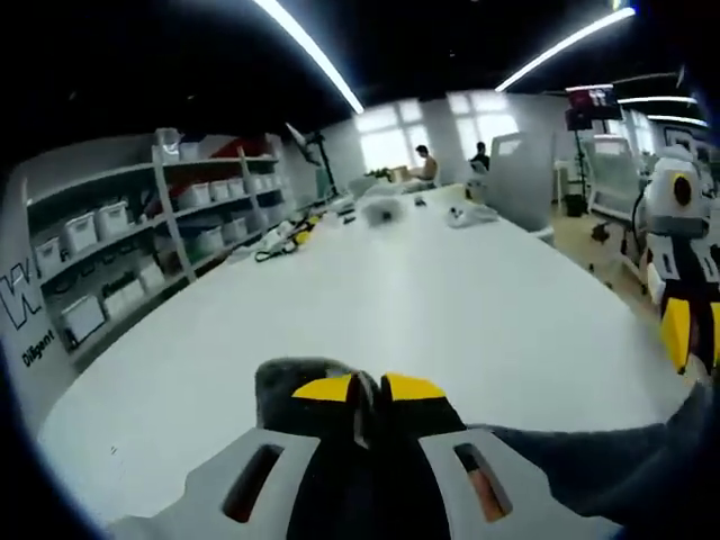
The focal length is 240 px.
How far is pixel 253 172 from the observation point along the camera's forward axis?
3.802 metres

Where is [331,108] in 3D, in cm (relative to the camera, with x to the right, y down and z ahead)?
(-73.9, -359.3, 442.3)

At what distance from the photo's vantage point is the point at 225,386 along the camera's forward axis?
0.218 m

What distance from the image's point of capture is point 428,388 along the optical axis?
9.3 centimetres

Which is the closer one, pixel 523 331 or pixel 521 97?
pixel 523 331

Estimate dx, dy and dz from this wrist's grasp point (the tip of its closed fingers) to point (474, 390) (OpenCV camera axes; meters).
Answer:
(0.085, 0.041, 0.024)

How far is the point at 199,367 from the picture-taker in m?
0.263

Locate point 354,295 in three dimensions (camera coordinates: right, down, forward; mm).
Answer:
(-14, 40, 362)

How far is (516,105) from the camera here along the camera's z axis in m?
3.841

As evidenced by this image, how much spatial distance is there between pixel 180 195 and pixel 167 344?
2.511m

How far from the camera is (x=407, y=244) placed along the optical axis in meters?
0.524

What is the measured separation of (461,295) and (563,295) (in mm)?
131

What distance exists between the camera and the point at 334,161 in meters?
5.104

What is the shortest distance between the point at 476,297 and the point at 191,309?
65.2 cm

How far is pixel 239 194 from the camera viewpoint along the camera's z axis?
2.752m

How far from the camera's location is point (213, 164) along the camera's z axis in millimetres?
2312

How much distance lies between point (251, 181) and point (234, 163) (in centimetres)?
37.8

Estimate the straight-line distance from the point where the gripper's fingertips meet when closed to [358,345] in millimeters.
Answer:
124

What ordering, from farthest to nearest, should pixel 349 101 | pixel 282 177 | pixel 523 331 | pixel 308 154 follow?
pixel 282 177
pixel 349 101
pixel 308 154
pixel 523 331

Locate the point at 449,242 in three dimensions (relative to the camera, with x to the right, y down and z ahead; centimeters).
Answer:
(17.4, -5.5, 46.5)

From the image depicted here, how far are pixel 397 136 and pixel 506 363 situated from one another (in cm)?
550.9

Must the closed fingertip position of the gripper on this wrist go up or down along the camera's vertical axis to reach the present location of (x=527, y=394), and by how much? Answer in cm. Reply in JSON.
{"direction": "down", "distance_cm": 4.0}

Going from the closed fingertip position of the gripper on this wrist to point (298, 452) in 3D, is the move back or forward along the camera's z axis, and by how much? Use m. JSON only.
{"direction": "back", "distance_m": 0.071}

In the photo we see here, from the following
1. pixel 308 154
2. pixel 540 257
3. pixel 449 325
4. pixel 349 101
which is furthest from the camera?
pixel 349 101

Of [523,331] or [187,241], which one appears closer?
[523,331]

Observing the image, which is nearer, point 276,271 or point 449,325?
point 449,325

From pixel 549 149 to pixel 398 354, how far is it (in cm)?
75.4
